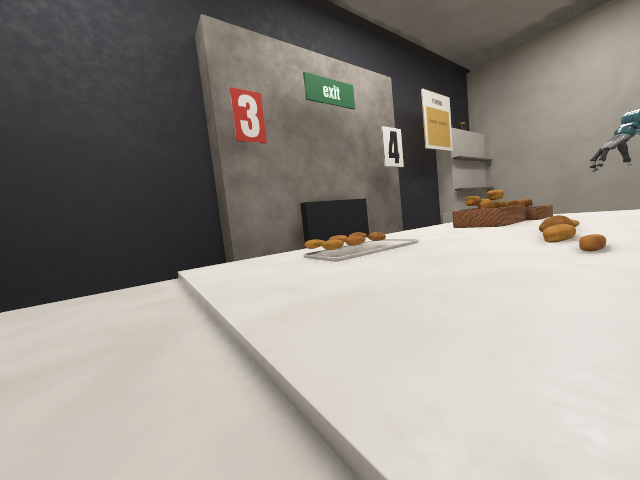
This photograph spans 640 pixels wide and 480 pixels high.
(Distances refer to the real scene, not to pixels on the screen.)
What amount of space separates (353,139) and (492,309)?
2.73 meters

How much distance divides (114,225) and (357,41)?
3.43 m

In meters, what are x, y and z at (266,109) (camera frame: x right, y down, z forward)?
(-0.479, -1.169, 2.297)

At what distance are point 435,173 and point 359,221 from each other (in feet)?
7.51

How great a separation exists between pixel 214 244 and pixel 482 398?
7.670ft

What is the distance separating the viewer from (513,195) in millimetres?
4492

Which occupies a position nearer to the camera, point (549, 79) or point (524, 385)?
point (524, 385)

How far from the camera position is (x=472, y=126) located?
4.88 meters

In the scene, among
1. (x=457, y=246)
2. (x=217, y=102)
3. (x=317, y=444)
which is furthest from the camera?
(x=217, y=102)

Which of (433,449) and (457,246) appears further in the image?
(457,246)

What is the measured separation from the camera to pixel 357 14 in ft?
11.11

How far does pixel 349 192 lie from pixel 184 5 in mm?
2179

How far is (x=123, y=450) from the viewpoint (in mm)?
281

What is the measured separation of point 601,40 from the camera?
11.329 feet

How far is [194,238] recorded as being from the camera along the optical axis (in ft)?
7.28

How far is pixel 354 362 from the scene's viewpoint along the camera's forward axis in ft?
1.15

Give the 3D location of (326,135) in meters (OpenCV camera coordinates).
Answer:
(0.068, -1.091, 2.675)

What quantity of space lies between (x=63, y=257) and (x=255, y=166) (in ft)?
4.91

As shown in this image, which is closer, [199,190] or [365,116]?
[199,190]

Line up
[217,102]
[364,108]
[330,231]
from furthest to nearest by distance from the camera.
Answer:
[364,108] → [330,231] → [217,102]

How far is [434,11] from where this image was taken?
3477mm

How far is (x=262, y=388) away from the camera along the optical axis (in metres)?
0.36

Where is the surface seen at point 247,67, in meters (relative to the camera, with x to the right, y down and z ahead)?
(-0.621, -1.478, 2.196)
